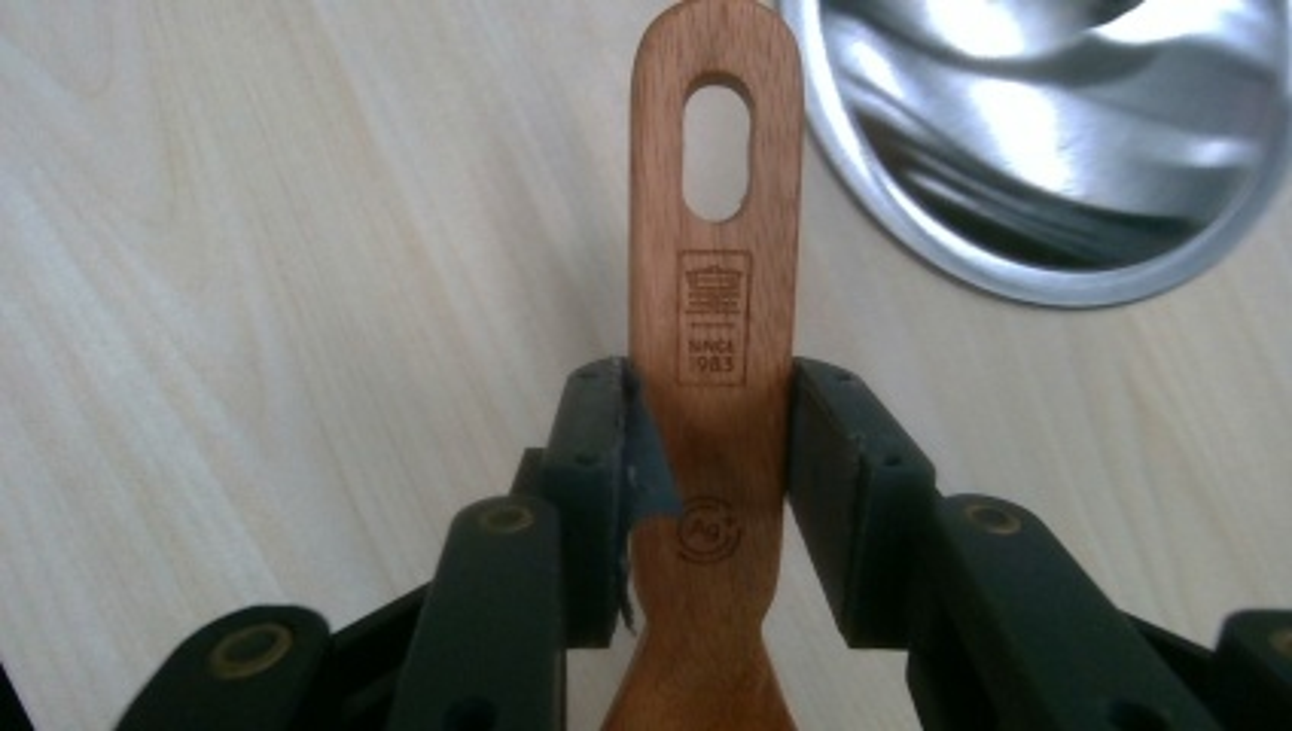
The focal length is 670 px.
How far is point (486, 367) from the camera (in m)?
0.15
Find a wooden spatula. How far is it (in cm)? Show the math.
Location: (711, 266)
Edge pixels: (635, 364), (790, 367)
Span in pixels = √((790 − 635)² + (367 − 364)²) = 155 px
True span ≈ 2.0 cm
Depth = focal length × true span ÷ span in pixels = 670 × 2.0 ÷ 155 = 8.6 cm
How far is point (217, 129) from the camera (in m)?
0.14
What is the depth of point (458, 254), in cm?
14.7
